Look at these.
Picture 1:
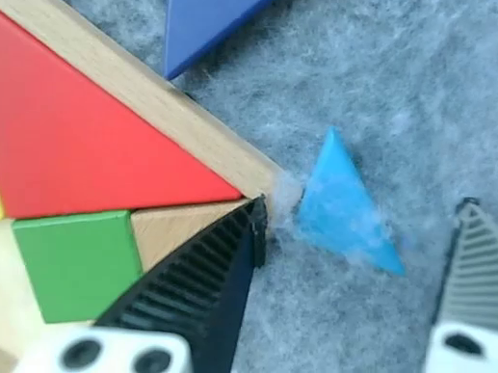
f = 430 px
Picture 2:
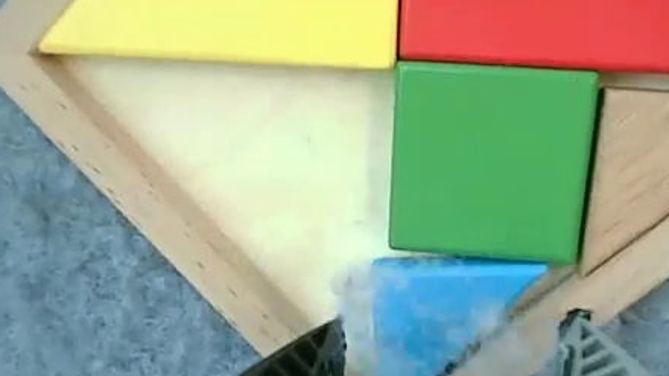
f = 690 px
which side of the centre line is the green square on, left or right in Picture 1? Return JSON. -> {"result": "left"}
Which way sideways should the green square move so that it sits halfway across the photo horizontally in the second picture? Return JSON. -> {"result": "left"}
